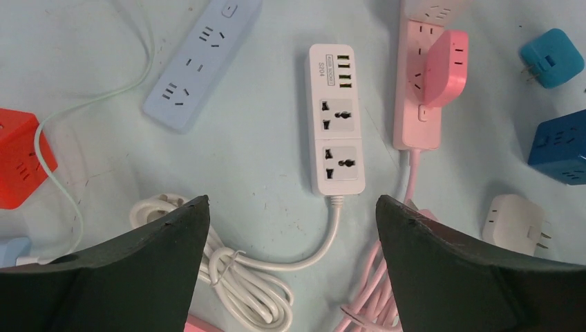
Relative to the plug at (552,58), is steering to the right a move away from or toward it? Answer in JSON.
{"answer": "toward"}
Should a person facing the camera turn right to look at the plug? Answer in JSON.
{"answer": "no"}
